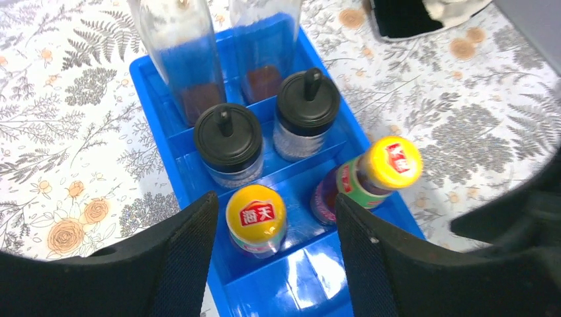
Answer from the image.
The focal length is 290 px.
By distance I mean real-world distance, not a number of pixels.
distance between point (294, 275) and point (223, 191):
129 mm
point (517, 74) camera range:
438 mm
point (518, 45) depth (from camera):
455 mm
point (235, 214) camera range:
155 mm
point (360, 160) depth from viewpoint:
194 mm
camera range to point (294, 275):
329 mm
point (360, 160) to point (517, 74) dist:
419 mm
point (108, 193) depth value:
344 mm
